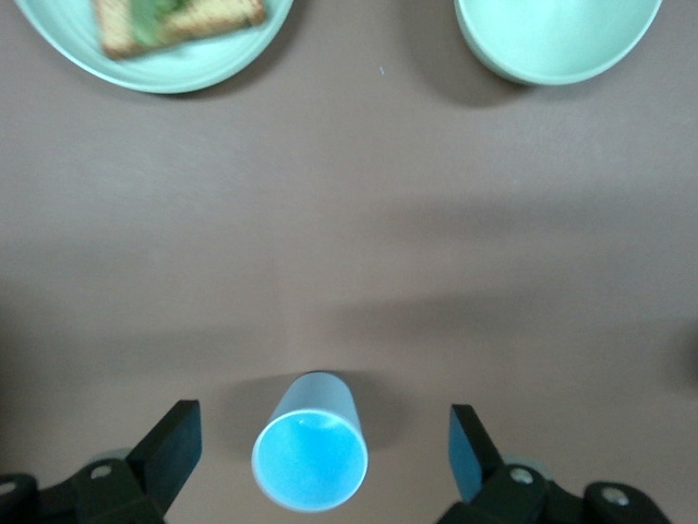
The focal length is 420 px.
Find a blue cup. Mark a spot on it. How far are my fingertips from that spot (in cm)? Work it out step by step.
Where the fingertips would meet: at (325, 426), depth: about 16.4 cm
Blue cup: at (311, 456), depth: about 33.5 cm
Forward = object depth - fingertip depth = 33.5 - 16.4 = 17.1 cm
Right of the fingertips: about -2.2 cm
Down from the fingertips: about 8.9 cm
Straight-line distance = sqrt(forward^2 + right^2 + down^2) = sqrt(17.1^2 + (-2.2)^2 + 8.9^2) = 19.4 cm
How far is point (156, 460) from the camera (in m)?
0.119
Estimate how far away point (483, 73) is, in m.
0.319
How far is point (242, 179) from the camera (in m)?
0.327
